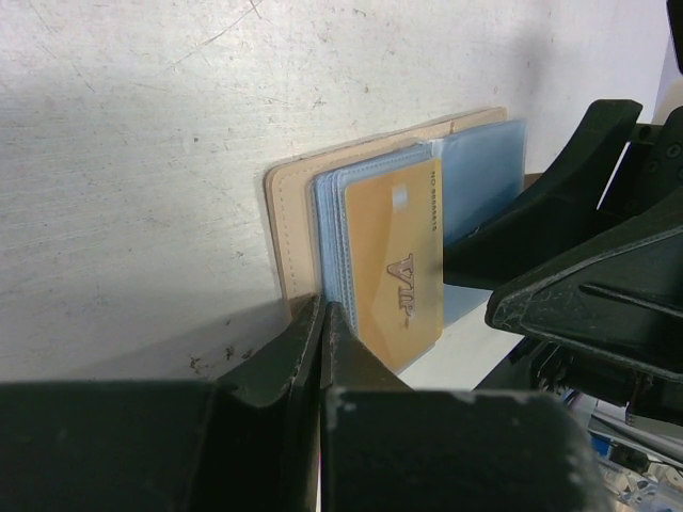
> Camera-to-gold VIP credit card @ 399,267 range (centimetres)? A rough figure will do. Leave out the unit.
17
> Camera-to-point 440,281 range (centimetres)? A rough figure will do. Leave out the unit.
19
> Camera-to-point 320,155 range (centimetres)? A rough figure will do. Leave out the unit.
14
> Camera-to-point 126,234 range (centimetres)? A rough figure will do. Leave out the unit.
10
> Camera-to-point 502,117 range (centimetres)? A rough figure will do. Leave out the unit.
23
